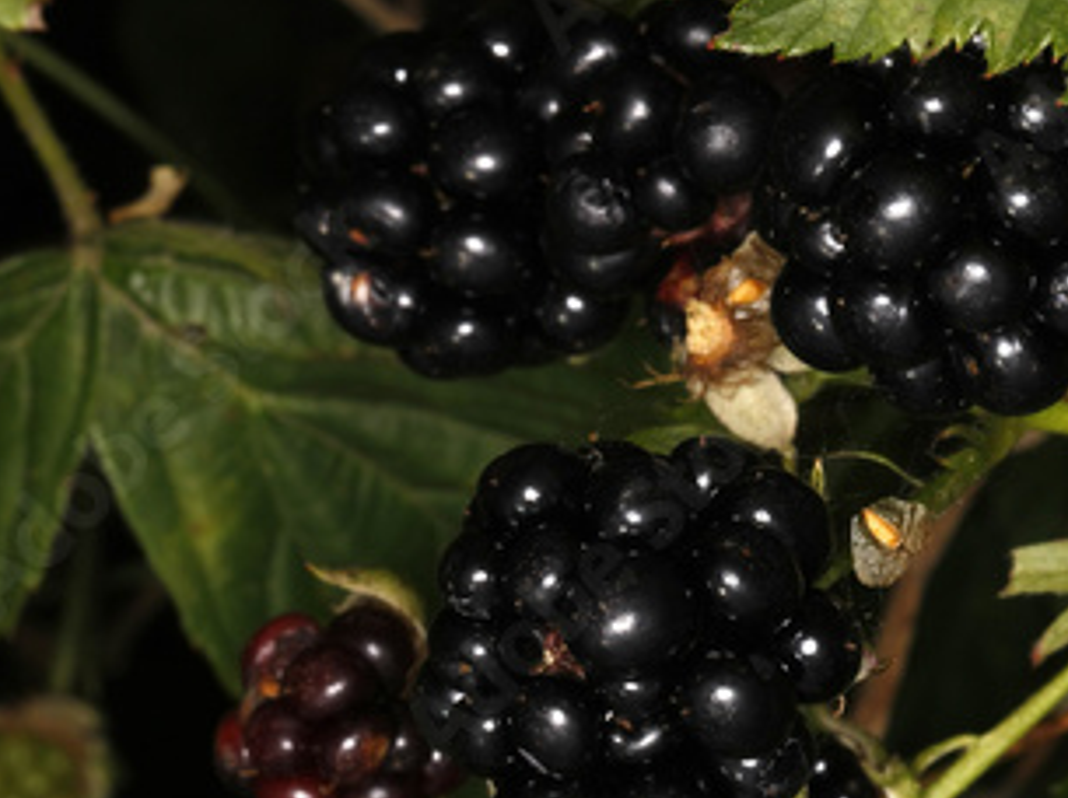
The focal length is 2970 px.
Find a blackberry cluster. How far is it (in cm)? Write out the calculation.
Pixel: (523, 180)
Endpoints: (323, 274), (751, 75)
Size in the image = sqrt((751 - 323)^2 + (274 - 75)^2) = 472 px
Actual size ≈ 2.4 cm
Depth = focal length * actual size / size in the image = 2970 * 2.4 / 472 = 15.1 cm
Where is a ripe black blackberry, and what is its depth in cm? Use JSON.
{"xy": [632, 645], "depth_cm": 13.3}
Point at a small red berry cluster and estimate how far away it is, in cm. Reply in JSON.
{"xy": [334, 726], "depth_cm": 15.3}
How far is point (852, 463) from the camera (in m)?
0.148
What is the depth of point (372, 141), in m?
0.153
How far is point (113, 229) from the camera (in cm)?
18.6
